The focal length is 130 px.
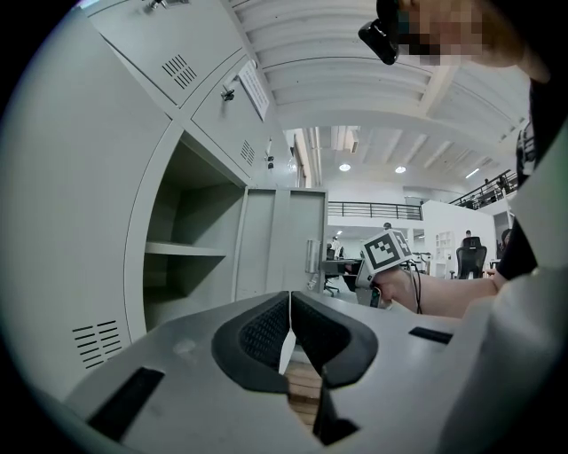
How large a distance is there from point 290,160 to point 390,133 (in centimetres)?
480.0

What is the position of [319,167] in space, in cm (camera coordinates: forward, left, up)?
(579.5, -149.6, 276.4)

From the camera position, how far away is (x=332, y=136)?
13.369ft

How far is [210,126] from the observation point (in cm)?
23.6

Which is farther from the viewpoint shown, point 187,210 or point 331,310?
point 187,210

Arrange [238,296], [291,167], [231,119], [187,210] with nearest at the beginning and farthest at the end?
[231,119] < [238,296] < [187,210] < [291,167]

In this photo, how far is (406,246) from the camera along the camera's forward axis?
0.207m

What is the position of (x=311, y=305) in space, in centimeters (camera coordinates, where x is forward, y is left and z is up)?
(8.1, -1.7, -5.2)

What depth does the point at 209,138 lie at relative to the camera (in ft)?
0.784

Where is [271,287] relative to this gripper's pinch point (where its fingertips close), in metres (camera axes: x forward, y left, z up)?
(0.241, 0.050, -0.115)

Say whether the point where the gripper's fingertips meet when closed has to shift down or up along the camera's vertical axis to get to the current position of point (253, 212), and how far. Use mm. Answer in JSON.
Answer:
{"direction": "up", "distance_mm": 99}

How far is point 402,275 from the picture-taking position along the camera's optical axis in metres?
0.194

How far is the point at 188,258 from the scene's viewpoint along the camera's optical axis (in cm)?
44.6

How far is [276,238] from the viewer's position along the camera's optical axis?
37.4 cm

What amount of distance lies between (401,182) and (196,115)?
7.455 meters

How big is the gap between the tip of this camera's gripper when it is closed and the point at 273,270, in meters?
0.261

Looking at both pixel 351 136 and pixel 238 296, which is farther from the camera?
pixel 351 136

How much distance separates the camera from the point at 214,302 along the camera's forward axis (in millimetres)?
384

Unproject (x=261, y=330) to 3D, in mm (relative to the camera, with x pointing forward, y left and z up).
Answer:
(69, 15, -63)

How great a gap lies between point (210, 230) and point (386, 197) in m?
7.234

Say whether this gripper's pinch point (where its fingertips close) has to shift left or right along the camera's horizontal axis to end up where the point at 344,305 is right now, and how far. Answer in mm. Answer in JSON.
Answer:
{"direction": "right", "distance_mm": 31}

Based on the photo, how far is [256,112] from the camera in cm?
40.8

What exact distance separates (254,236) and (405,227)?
7.007m

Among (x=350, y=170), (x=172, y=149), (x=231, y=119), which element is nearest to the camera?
(x=172, y=149)

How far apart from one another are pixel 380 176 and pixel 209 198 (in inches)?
274.57

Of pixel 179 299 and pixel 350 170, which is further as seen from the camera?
pixel 350 170

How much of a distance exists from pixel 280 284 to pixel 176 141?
15.63 inches
